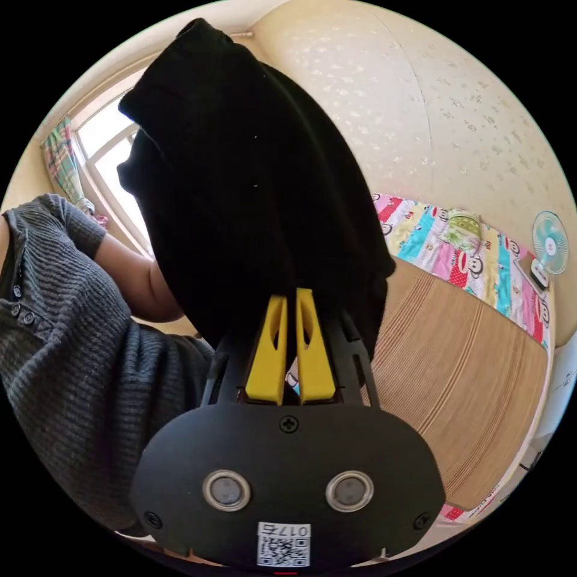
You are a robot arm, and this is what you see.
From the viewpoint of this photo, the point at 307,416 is 48 mm away.
